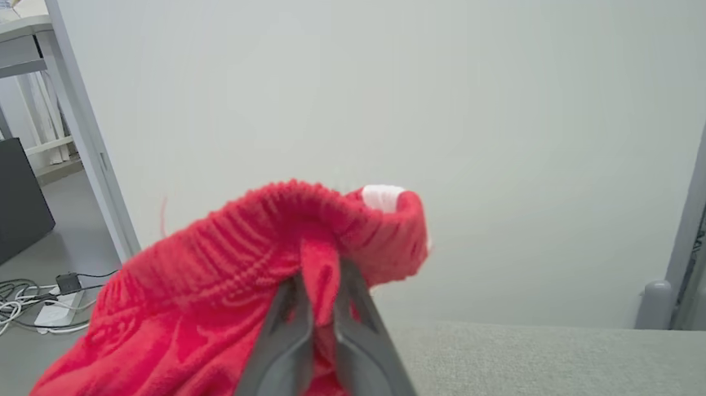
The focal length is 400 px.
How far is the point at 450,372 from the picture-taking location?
34.0 centimetres

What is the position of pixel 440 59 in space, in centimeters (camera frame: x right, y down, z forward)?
(12.5, -19.8, 60.3)

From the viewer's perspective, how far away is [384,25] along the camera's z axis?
60.0 cm

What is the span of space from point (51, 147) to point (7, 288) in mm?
2036

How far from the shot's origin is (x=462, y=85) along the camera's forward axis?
610 mm

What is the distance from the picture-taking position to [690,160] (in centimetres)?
58.8

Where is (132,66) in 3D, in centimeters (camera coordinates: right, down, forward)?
(-37.6, -22.5, 68.3)

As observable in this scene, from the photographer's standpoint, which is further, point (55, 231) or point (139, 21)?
point (55, 231)

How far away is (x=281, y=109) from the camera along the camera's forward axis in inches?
26.39

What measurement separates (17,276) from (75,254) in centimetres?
21.9

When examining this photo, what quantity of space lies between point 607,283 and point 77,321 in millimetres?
1340

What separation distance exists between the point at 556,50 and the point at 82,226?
2.127 meters

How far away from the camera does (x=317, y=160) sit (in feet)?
2.268

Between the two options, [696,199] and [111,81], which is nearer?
[696,199]

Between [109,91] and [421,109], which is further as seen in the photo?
[109,91]

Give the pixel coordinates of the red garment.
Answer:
(153, 371)

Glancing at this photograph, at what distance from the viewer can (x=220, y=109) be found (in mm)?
688

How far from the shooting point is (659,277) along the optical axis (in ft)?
2.153
